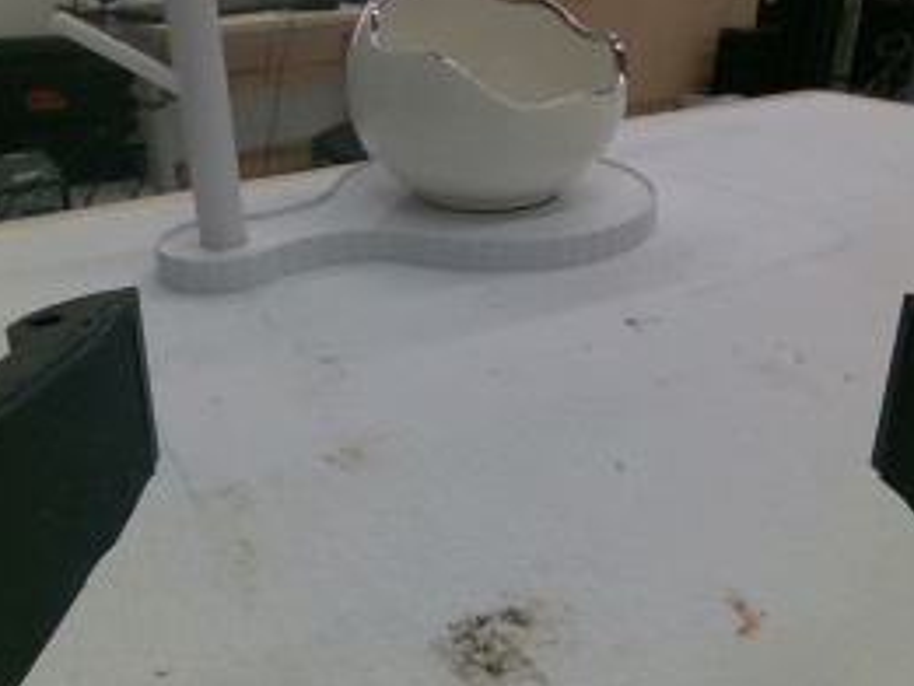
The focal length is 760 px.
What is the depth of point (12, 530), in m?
0.064
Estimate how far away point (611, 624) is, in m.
0.162
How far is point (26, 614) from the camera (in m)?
0.066
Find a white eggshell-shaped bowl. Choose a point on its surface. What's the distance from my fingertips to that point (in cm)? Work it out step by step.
Where the fingertips would meet: pixel (502, 330), depth ≈ 11.4 cm
White eggshell-shaped bowl: pixel (516, 131), depth ≈ 32.4 cm
Ahead = object depth − fingertip depth = 32.4 − 11.4 = 21.0 cm
Right of the fingertips ≈ 2.4 cm
Down from the fingertips ≈ -7.1 cm
Total distance = √(ahead² + right² + down²) = √(21.0² + 2.4² + (-7.1)²) = 22.3 cm
